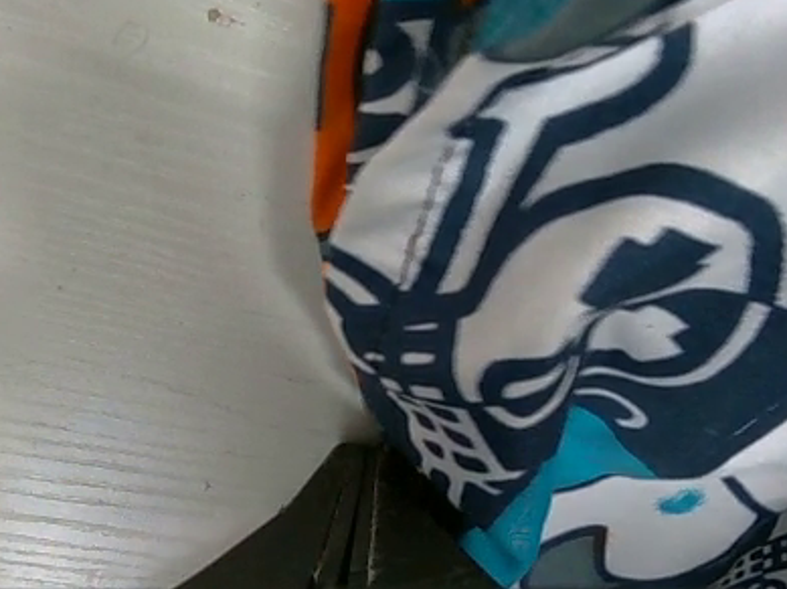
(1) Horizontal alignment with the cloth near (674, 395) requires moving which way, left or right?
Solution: right
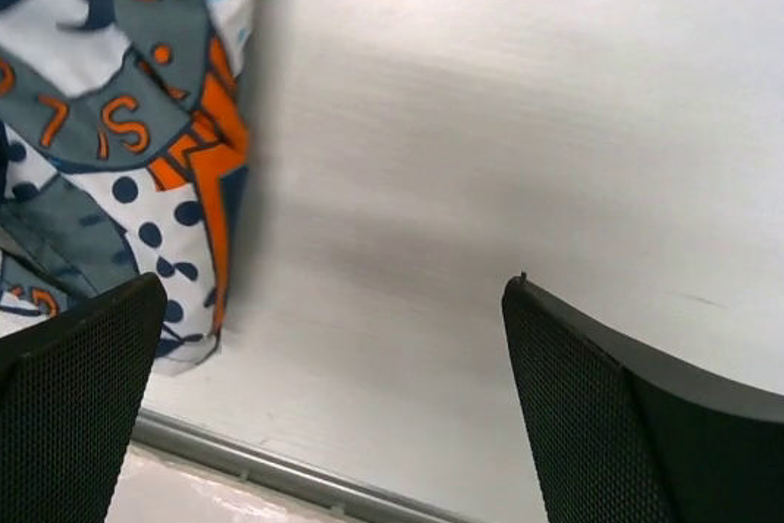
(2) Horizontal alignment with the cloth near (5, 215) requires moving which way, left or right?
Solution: left
